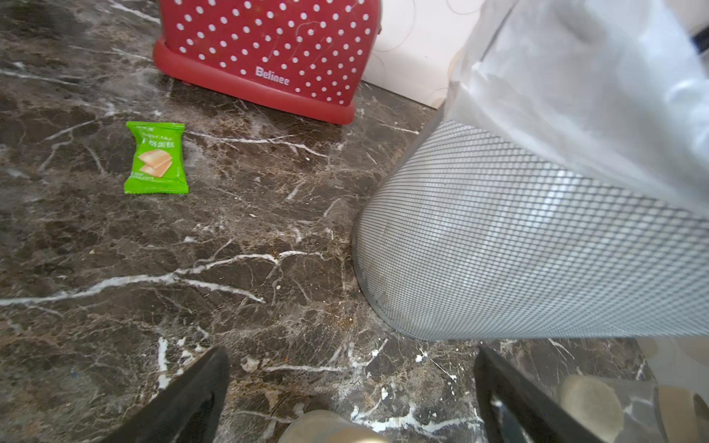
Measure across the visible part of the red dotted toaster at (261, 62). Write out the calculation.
True span ≈ 26.9 cm
Edges: (154, 62), (366, 62)
Span in pixels = 366 - 154 = 212 px
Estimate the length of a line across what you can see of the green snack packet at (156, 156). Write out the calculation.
True span ≈ 8.0 cm
Edges: (156, 123), (156, 192)
Span in pixels = 192 - 123 = 69 px
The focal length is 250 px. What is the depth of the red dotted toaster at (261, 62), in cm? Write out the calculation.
Distance from the camera = focal length * true span / span in pixels = 250 * 26.9 / 212 = 31.7 cm
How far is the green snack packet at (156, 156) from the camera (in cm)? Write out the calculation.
Distance from the camera = focal length * true span / span in pixels = 250 * 8.0 / 69 = 29.0 cm
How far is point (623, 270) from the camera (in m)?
0.120
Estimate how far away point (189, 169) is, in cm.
29.2
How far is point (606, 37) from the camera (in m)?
0.088
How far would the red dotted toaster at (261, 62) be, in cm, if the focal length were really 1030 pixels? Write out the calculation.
Distance from the camera = focal length * true span / span in pixels = 1030 * 26.9 / 212 = 130.7 cm
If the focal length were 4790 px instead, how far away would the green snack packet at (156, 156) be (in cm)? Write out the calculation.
Distance from the camera = focal length * true span / span in pixels = 4790 * 8.0 / 69 = 555.4 cm
